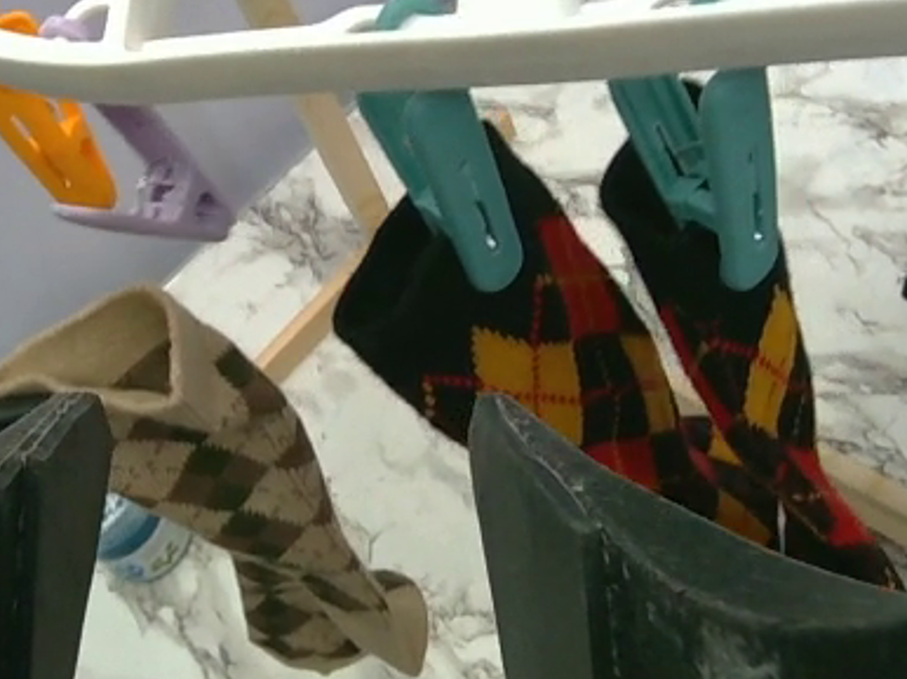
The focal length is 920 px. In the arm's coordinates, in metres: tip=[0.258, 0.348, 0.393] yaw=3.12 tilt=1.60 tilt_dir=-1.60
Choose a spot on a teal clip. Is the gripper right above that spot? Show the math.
Teal clip: pixel (431, 132)
Where the gripper would land: below the image
Gap right in the image ~ 0.032 m
Gap up in the image ~ 0.052 m
Image right, in the arm's axes = (cos(yaw), sin(yaw)) = (cos(3.12), sin(3.12)) = (-1.000, 0.022)
Image up, in the arm's axes = (-sin(yaw), cos(yaw)) = (-0.022, -1.000)
Move = gap right * image right + gap up * image up = 0.032 * (-1.000, 0.022) + 0.052 * (-0.022, -1.000) = (-0.033, -0.051) m
New position = tip + move = (0.258, 0.348) + (-0.033, -0.051) = (0.225, 0.297) m
Length of the move = sqrt((-0.033)**2 + (-0.051)**2) = 0.061 m
Lined up (within 0.02 m)? 0.061 >= 0.02, so no
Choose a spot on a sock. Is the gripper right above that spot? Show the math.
Sock: pixel (215, 454)
Where the gripper would land: below the image
Gap right in the image ~ -0.056 m
Gap up in the image ~ 0.053 m
Image right, in the arm's axes = (cos(yaw), sin(yaw)) = (cos(3.12), sin(3.12)) = (-1.000, 0.022)
Image up, in the arm's axes = (-sin(yaw), cos(yaw)) = (-0.022, -1.000)
Move = gap right * image right + gap up * image up = -0.056 * (-1.000, 0.022) + 0.053 * (-0.022, -1.000) = (0.055, -0.054) m
New position = tip + move = (0.258, 0.348) + (0.055, -0.054) = (0.313, 0.294) m
Length of the move = sqrt(0.055**2 + (-0.054)**2) = 0.077 m
Lined up (within 0.02 m)? 0.077 >= 0.02, so no
